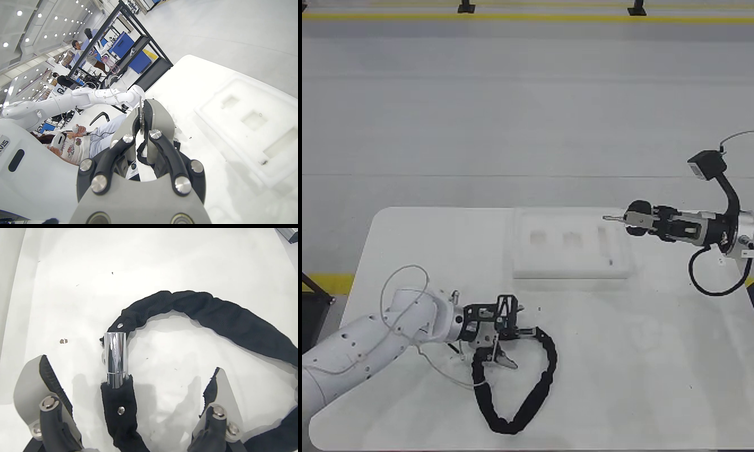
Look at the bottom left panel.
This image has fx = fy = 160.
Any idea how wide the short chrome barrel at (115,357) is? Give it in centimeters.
Probably around 2.0 cm.
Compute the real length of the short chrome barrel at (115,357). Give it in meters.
It comes to about 0.047 m.
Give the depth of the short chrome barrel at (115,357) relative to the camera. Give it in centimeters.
Maybe 12.9 cm.
